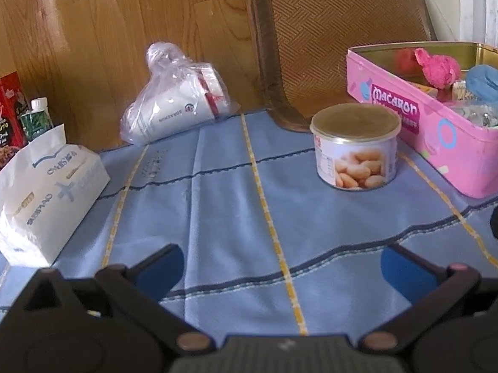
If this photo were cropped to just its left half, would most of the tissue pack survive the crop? yes
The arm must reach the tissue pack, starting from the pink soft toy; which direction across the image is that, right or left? left
